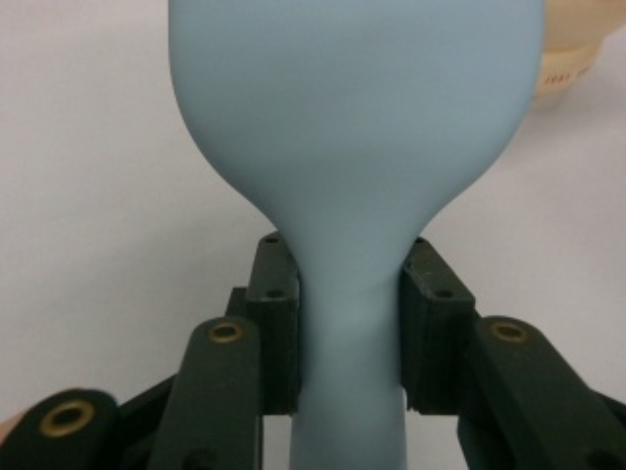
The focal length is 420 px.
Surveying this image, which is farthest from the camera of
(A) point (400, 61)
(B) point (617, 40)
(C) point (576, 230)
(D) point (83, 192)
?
(B) point (617, 40)

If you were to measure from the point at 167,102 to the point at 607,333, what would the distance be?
0.23 metres

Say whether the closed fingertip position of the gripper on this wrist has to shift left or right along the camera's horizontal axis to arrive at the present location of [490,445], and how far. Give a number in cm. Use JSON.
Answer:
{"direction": "right", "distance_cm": 1.9}

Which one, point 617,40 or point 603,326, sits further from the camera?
point 617,40

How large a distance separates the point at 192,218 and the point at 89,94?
8.9 cm

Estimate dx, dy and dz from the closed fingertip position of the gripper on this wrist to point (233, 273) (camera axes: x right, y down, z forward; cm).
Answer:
(-4.0, 0.9, 5.7)

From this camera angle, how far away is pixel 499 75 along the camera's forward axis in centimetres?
6.9

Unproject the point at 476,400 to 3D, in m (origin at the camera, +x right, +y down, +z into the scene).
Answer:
(0.026, 0.027, 0.069)

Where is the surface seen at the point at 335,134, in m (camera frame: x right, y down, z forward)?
(0.004, -0.017, 0.070)

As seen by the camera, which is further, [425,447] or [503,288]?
[503,288]

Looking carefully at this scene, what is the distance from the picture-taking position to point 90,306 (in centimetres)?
15.6

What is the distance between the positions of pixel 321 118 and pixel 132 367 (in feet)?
0.40

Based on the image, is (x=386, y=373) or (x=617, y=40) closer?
(x=386, y=373)

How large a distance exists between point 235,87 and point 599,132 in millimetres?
243

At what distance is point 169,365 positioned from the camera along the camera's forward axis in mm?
150

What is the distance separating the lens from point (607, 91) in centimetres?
25.4

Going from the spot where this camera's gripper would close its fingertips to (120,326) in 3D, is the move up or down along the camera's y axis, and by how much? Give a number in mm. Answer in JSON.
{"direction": "down", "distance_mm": 27}

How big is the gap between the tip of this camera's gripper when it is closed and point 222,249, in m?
0.08

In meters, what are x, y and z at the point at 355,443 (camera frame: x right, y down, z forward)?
(0.008, 0.038, 0.077)

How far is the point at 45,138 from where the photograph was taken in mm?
189

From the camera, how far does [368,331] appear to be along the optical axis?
8.5cm

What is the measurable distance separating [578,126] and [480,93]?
210 millimetres

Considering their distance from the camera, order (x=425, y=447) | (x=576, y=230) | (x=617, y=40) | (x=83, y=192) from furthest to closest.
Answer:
(x=617, y=40), (x=576, y=230), (x=83, y=192), (x=425, y=447)

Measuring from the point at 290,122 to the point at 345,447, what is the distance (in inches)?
2.32

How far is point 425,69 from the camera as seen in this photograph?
0.218 feet

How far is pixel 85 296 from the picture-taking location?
6.21 inches

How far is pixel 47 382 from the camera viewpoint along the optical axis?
14.2 centimetres
